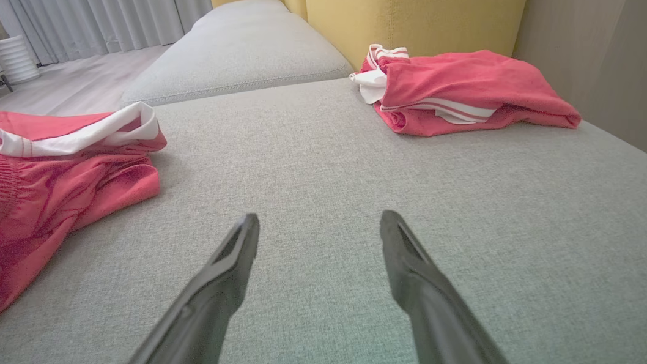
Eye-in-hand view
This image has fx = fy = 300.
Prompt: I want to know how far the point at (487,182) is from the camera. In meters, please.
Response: 0.243

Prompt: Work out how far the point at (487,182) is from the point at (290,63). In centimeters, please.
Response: 57.7

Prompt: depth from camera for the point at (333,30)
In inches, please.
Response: 38.3

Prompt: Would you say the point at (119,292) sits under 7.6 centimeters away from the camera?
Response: Nope

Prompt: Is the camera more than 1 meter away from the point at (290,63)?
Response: Nope

